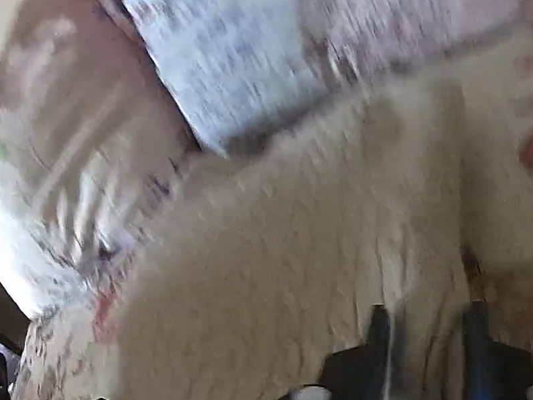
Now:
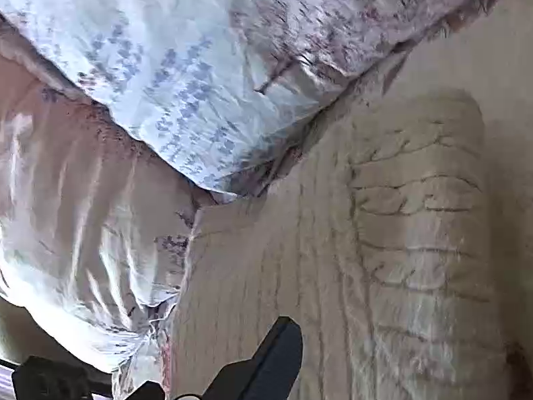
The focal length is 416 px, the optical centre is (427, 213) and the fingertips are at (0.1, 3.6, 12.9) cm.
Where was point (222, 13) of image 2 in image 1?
out of view
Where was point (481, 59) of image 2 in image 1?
[469, 76]
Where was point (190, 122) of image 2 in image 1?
[222, 75]
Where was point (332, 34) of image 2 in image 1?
[362, 36]
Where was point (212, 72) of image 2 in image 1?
[261, 37]
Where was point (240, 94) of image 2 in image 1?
[274, 63]
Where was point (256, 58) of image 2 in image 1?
[298, 36]
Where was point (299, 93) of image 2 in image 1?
[319, 77]
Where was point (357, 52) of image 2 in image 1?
[374, 57]
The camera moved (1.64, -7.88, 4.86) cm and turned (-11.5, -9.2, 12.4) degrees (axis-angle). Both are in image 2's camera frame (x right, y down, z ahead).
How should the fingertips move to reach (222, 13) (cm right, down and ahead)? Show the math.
Same point in image 1: out of view, so can't triangulate
Estimated depth: about 19.3 cm
Right of the camera: about -11.5 cm
Down from the camera: about -11.2 cm
Offset = (right, down, depth) - fingertips = (-11.5, -11.2, 19.3) - (0.1, 3.6, 12.9) = (-11.6, -14.8, 6.4) cm
Is that point where the fingertips would close? no
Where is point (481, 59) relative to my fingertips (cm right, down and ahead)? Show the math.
Same point in image 1: (469, 76)
Lens distortion: small
Without the rotation = (469, 76) rotated by (11.5, 9.2, -12.4) degrees = (501, -44)
Disparity in y = -44 - 59 = -103 px
Pixels from centre = -44 - 213 = -257 px
Depth = (focal length * move down - pixels from centre * move ahead) / disparity = (416 * (-7.88) - (-257) * 4.86) / (-103) = (-3278.08 - (-1249.02)) / (-103) = -2029.06 / (-103) = 19.7 cm
Right of the camera: about 2.7 cm
Down from the camera: about -7.7 cm
Offset = (right, down, depth) - fingertips = (2.7, -7.7, 19.7) - (0.1, 3.6, 12.9) = (2.6, -11.3, 6.8) cm
Is that point where the fingertips would close? no
